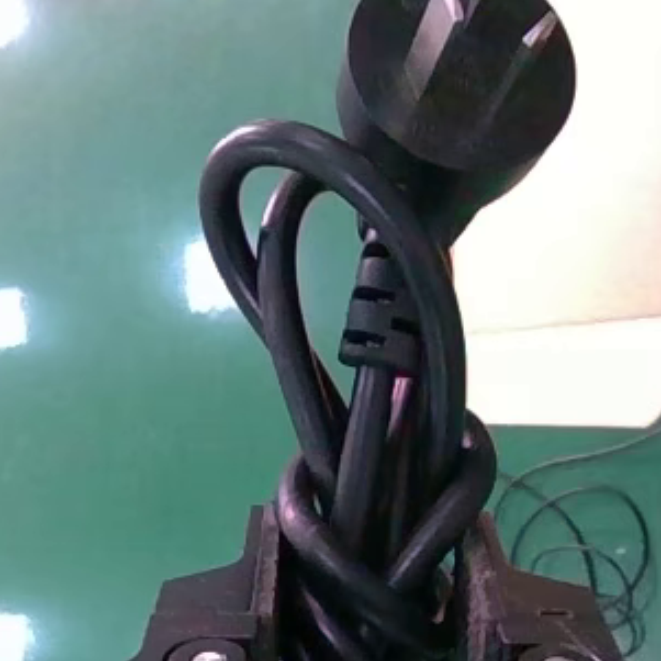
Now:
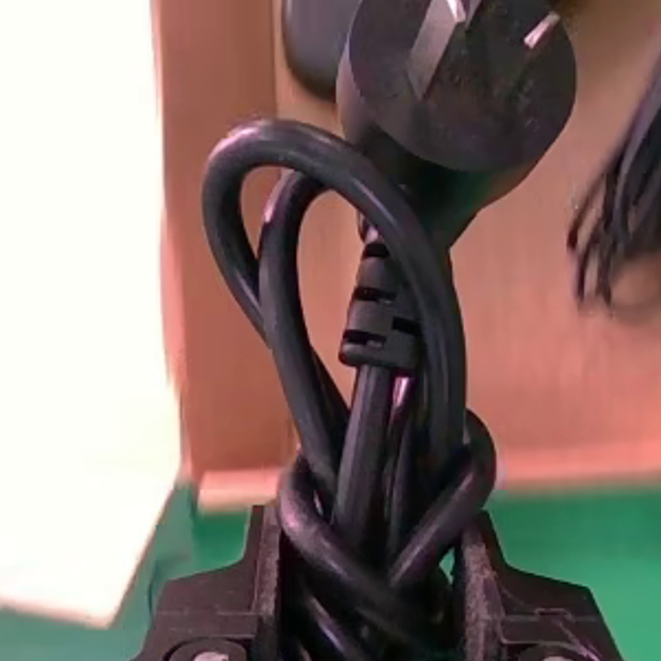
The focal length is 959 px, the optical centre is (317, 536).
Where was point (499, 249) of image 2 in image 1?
out of view
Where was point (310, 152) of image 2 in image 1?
on the gripper
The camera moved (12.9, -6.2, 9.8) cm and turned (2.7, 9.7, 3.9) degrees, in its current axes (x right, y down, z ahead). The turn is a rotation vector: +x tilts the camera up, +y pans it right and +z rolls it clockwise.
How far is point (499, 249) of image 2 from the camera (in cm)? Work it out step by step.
Same point in image 1: out of view, so can't triangulate
Estimated depth ≈ 28.9 cm
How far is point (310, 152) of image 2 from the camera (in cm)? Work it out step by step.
Same point in image 1: it moves with the camera, so can't triangulate
Estimated depth ≈ 13.7 cm
